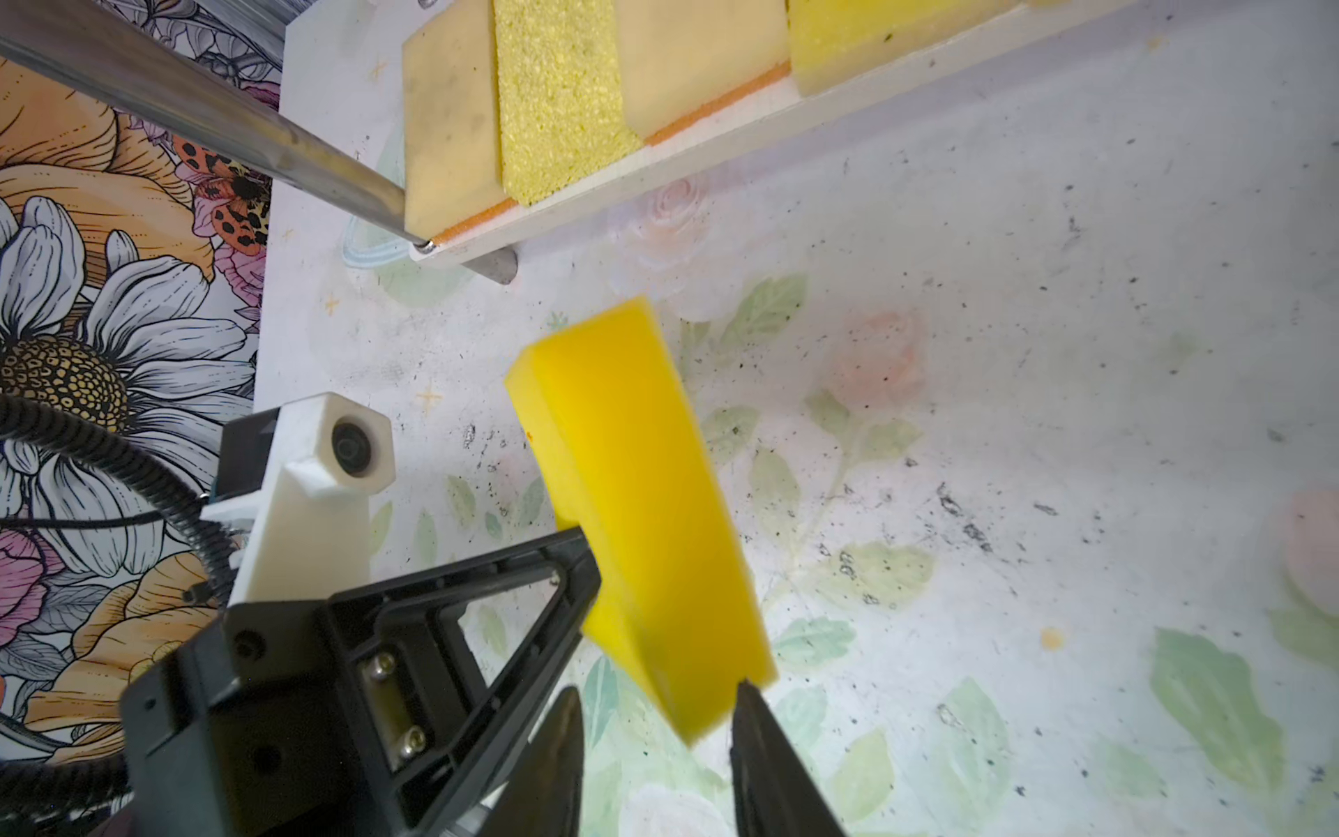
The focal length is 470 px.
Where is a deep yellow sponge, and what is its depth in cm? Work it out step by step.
Position in the image: (593, 385)
Edges: (576, 325), (708, 729)
Size in pixels = √((708 - 576)² + (729 - 325)²) = 425 px
Real size ≈ 9.4 cm
Distance from the camera = focal length × real size / size in pixels = 470 × 9.4 / 425 = 10.4 cm
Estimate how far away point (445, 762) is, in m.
0.119
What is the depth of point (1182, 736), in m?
0.171
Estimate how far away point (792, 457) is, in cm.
24.2
